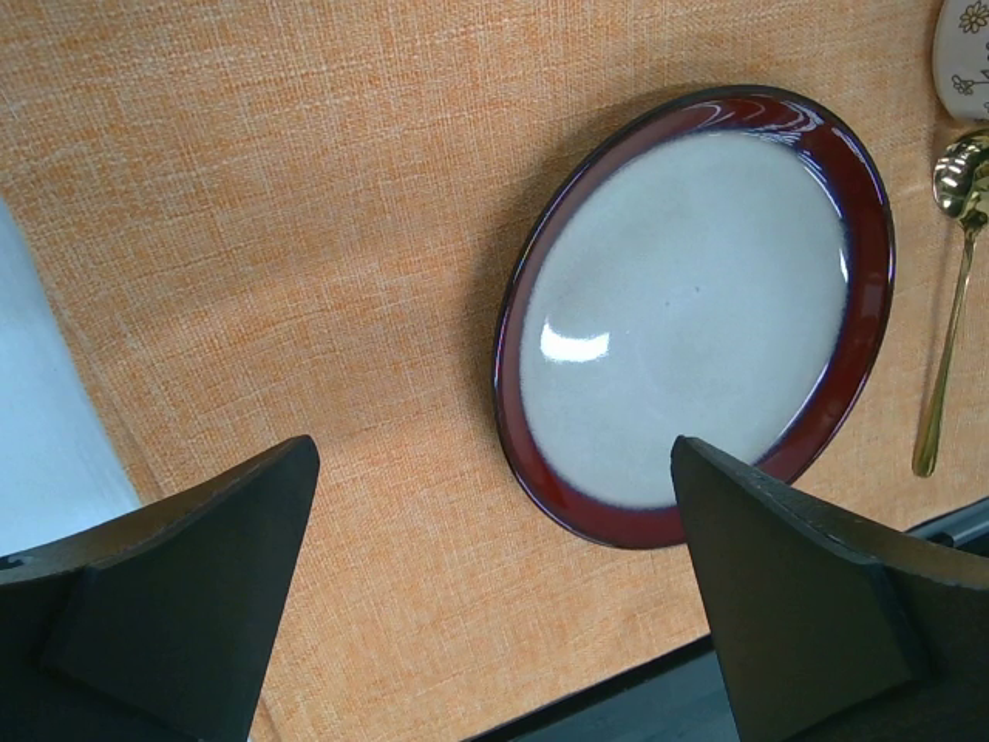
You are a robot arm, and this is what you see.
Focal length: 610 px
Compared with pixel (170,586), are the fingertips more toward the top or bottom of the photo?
Top
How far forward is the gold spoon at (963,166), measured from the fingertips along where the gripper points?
About 7.1 inches
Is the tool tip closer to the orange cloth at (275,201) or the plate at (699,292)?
The orange cloth
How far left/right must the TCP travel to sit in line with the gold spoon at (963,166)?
Right: 8.8 inches
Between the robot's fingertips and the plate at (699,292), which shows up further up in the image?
The plate at (699,292)
